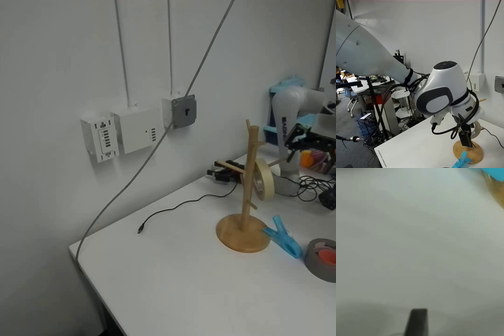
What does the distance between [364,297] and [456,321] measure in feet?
0.400

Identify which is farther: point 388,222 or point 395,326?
point 395,326

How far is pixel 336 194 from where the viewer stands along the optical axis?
0.359 m

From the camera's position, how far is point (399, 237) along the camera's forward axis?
38.9 cm

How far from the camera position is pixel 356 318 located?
1.380 feet

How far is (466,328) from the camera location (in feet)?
1.502

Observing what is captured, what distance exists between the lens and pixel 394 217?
1.241ft

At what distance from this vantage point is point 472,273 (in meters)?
0.425

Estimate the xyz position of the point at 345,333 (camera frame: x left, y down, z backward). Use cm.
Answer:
(8.7, 9.6, -42.7)

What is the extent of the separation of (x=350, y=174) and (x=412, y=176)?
0.059m

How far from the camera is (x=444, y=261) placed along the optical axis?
411mm

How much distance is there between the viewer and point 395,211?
1.233 ft

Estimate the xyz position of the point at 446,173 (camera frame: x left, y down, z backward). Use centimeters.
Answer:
(-2.8, -8.0, -36.9)

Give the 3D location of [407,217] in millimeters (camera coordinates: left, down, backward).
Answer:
(12, -35, -381)

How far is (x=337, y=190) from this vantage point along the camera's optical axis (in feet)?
1.174

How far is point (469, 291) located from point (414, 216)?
0.120 metres

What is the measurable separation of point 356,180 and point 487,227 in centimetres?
14.9

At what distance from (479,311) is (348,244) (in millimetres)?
184

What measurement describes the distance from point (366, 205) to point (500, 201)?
138 millimetres
